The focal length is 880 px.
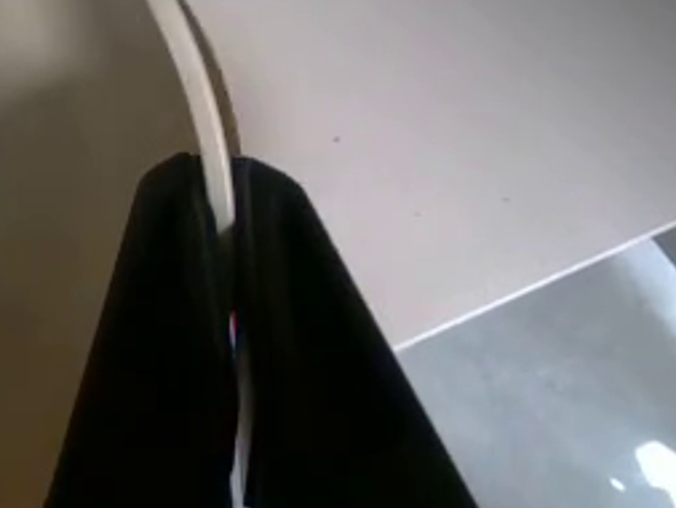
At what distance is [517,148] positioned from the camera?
18.6 centimetres

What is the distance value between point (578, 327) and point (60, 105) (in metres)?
0.477

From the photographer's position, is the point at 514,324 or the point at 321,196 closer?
the point at 321,196

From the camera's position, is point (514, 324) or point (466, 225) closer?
point (466, 225)

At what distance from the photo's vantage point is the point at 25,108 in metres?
0.153

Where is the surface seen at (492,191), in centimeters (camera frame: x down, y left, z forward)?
(-1.3, -3.0, 18.6)

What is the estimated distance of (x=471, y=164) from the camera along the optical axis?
0.186 meters

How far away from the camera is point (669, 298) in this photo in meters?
0.578

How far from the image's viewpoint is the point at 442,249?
0.615 feet

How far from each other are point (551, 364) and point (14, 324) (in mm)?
466

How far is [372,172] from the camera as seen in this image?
0.187 metres

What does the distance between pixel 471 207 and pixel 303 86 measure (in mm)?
42

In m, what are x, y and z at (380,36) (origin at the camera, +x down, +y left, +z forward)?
(-0.045, -0.008, 0.184)

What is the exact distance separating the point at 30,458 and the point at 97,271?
0.118 feet

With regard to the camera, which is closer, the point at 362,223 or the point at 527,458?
the point at 362,223

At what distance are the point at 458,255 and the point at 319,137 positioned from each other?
3.7 centimetres

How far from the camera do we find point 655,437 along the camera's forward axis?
584mm

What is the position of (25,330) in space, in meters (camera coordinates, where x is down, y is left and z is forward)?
(0.015, 0.059, 0.160)

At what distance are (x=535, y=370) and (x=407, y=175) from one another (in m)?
0.421

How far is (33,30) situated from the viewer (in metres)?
0.147

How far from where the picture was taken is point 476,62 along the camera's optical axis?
7.26 inches
